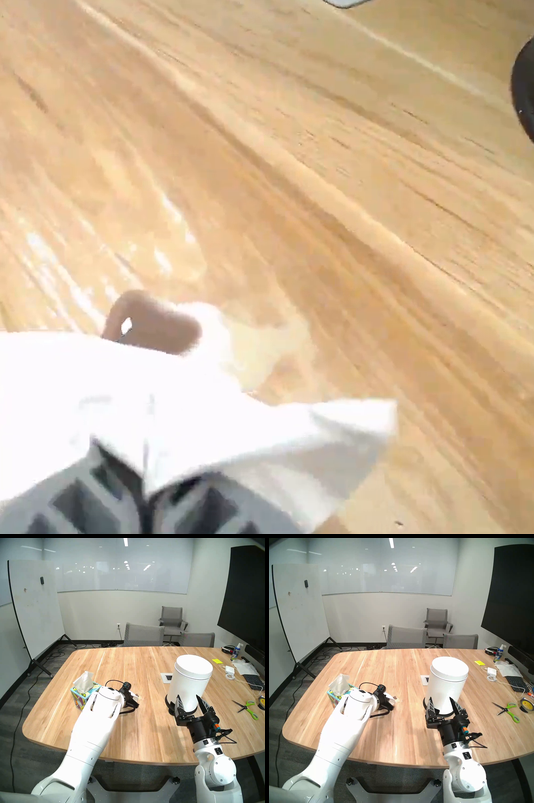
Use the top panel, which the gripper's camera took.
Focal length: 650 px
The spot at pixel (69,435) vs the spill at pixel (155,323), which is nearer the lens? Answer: The closer one is the spot at pixel (69,435).
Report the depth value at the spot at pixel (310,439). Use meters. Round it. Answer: The spot at pixel (310,439) sits about 0.12 m away.
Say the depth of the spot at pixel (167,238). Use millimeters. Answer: It's roughly 220 mm from the lens.
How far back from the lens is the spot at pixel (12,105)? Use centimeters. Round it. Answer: Maybe 27 cm.
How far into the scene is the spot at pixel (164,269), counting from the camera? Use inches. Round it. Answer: About 8 in from the camera.
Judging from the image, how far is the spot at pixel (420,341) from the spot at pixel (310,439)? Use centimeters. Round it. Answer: 8 cm or so.
